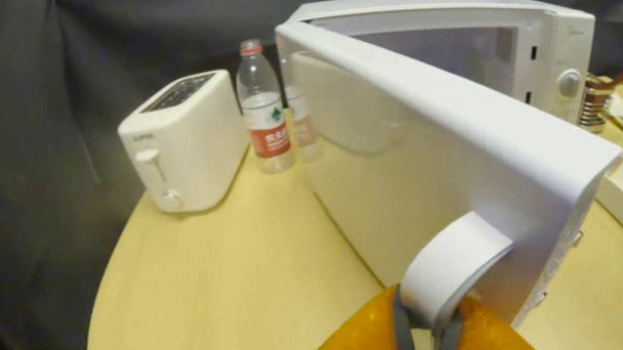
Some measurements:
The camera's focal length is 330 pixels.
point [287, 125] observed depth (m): 0.62
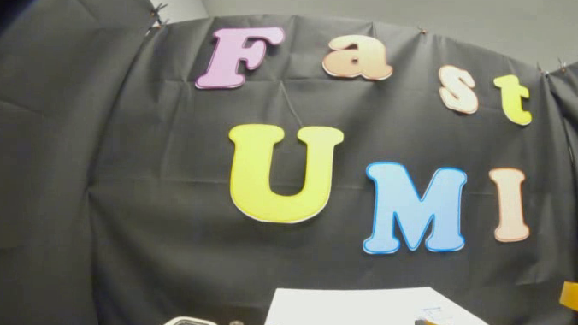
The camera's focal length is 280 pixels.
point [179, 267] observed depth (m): 0.71
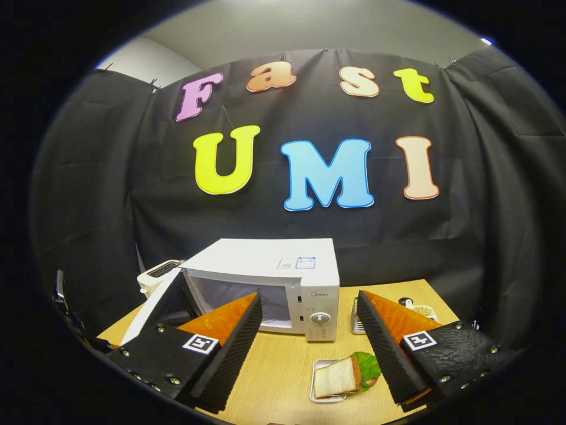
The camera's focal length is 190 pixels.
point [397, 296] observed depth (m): 0.53
